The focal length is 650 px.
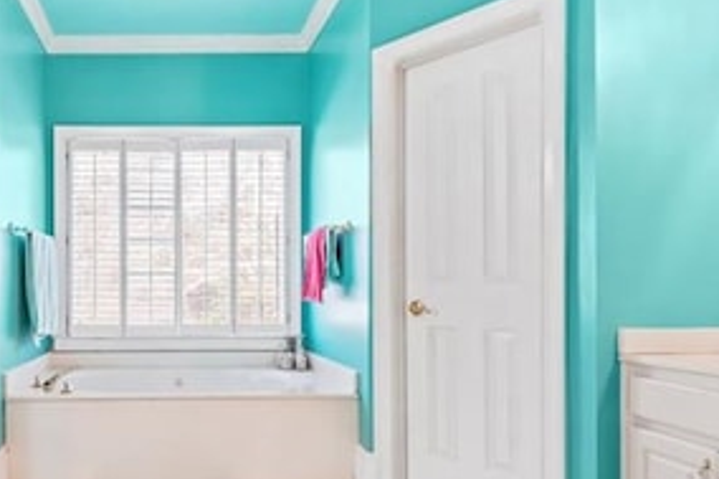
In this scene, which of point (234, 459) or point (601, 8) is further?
point (234, 459)

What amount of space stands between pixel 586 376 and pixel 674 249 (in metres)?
0.53

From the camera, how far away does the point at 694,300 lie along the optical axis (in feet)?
8.65

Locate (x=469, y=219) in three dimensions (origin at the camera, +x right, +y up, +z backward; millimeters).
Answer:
(412, 73, -2963)

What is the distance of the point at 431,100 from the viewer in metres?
3.10

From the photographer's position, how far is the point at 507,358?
9.31 feet

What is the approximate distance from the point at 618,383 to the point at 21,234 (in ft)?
9.25

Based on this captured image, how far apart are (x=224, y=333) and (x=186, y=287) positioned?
394 millimetres

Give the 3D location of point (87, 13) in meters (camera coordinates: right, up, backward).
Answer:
(-1.62, 1.35, -3.65)

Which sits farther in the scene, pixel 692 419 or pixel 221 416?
pixel 221 416

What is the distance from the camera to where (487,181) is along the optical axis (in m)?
2.92

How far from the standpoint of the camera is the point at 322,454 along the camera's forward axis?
3.25 meters

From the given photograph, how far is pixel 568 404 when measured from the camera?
2.61m

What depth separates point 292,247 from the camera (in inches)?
170

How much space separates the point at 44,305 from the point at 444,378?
7.05 feet

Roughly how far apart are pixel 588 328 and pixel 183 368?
95.3 inches

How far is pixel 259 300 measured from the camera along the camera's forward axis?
425 centimetres

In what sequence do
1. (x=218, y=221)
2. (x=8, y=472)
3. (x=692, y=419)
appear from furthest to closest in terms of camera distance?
(x=218, y=221)
(x=8, y=472)
(x=692, y=419)

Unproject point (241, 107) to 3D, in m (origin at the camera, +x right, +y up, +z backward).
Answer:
(-0.81, 0.87, -4.32)

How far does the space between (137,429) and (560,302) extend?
1.97m

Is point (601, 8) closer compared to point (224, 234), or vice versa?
point (601, 8)

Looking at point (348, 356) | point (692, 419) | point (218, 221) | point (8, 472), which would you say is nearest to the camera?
point (692, 419)

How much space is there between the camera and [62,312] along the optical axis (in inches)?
151
